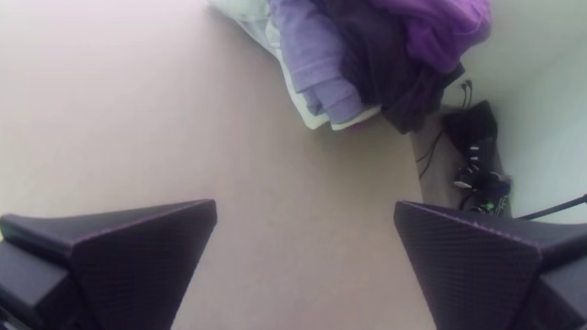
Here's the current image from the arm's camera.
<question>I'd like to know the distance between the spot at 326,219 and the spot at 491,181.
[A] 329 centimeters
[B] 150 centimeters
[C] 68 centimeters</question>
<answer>B</answer>
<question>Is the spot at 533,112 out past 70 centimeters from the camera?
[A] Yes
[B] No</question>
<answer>A</answer>
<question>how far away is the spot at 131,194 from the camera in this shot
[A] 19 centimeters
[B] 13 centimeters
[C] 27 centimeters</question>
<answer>C</answer>
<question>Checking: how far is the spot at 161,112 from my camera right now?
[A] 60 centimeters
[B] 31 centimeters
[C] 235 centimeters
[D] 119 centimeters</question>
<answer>B</answer>
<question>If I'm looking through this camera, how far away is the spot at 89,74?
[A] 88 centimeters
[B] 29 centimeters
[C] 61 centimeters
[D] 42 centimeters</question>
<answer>B</answer>
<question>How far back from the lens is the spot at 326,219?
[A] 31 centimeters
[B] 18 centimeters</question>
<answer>A</answer>
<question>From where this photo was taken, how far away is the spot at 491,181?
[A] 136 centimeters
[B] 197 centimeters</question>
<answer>A</answer>
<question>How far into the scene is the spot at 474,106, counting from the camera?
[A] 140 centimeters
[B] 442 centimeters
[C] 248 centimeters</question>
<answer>A</answer>
